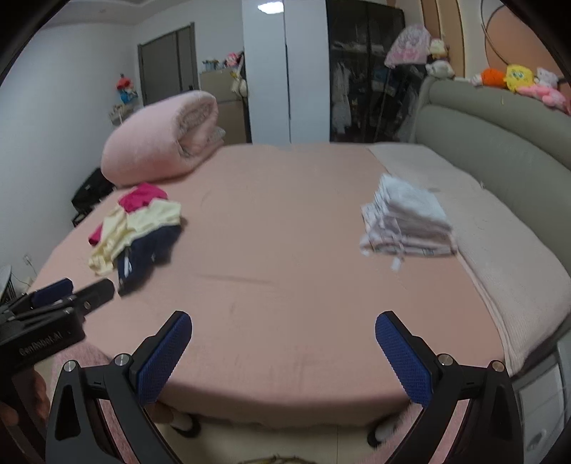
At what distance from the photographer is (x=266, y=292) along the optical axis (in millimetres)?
423

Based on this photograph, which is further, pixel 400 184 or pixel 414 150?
pixel 414 150

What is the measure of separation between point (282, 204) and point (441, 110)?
114.6cm

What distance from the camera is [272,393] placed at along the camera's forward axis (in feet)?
0.89

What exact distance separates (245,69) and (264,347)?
6.529 feet

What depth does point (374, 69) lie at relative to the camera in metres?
1.31

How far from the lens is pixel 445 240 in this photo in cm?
45.8

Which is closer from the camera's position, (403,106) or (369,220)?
(369,220)

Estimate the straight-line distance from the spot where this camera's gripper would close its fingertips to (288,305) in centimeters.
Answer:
27.9

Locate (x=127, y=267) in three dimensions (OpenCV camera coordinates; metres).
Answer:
(-0.387, 0.057, 0.436)

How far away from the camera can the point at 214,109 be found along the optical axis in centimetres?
107.4

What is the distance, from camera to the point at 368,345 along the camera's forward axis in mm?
323

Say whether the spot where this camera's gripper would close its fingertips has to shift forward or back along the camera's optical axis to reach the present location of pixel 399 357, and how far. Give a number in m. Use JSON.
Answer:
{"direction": "back", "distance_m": 0.046}

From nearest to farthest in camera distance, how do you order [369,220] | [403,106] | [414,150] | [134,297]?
[134,297] < [369,220] < [414,150] < [403,106]

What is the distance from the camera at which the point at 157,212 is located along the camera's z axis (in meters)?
0.57

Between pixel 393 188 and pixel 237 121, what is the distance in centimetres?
171.7

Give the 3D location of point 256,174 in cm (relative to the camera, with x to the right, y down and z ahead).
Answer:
(-12.0, -30.0, 90.1)

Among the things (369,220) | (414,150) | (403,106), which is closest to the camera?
(369,220)

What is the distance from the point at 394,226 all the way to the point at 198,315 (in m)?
0.49

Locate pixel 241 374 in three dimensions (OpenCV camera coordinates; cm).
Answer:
(-6.7, 20.5, 29.4)

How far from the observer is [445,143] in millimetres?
858

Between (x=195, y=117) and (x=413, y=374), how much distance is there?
4.154 ft

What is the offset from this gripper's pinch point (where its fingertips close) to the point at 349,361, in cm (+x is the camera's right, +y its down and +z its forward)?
(10.4, 15.2, 17.4)

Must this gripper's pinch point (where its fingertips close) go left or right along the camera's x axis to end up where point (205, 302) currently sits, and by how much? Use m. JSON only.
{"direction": "left", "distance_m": 0.158}

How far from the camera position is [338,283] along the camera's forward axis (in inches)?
16.98

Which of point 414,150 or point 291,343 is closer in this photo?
point 291,343

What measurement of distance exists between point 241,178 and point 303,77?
1.30 metres
